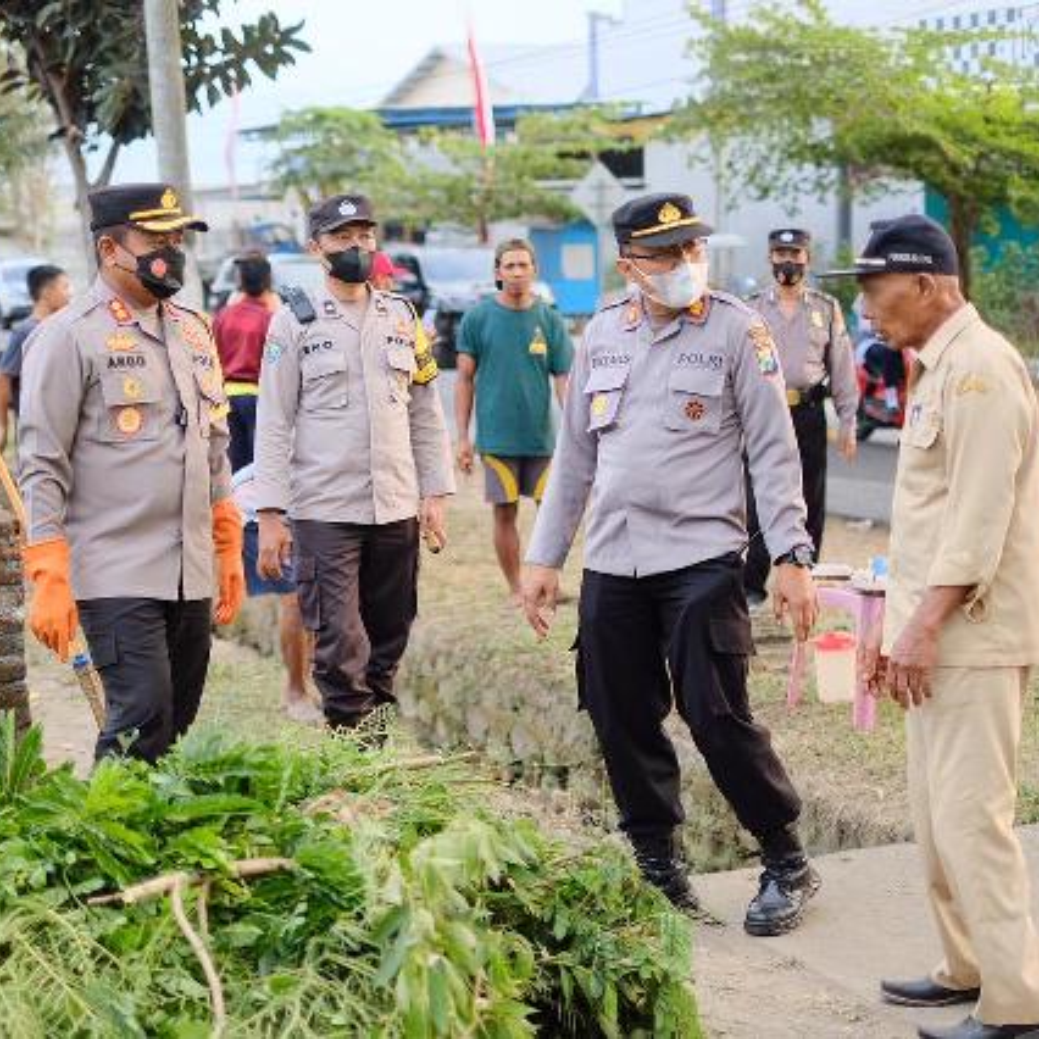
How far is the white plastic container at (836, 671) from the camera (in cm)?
778.5
